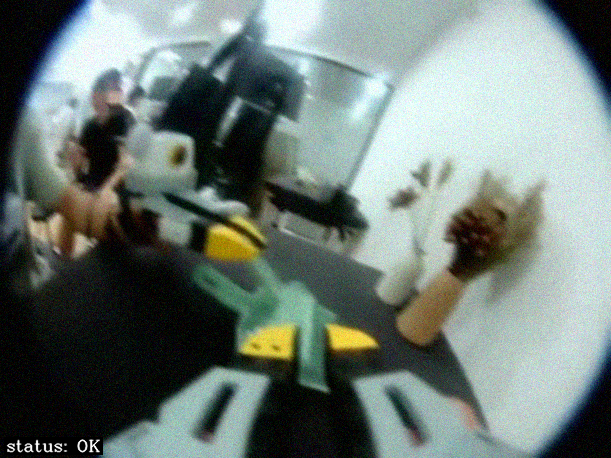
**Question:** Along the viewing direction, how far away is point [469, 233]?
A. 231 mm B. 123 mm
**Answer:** A.

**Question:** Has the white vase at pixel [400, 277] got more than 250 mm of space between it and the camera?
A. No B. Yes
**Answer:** B.

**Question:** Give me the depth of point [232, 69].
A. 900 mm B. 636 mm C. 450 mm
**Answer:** C.

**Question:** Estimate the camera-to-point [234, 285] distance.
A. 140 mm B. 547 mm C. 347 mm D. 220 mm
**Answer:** D.

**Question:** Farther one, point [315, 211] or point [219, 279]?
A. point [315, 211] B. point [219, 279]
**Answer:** A.

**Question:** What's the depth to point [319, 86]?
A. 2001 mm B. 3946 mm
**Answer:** A.

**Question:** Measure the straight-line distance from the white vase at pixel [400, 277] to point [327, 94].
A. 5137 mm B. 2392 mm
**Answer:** B.

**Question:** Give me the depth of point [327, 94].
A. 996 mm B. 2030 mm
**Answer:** B.

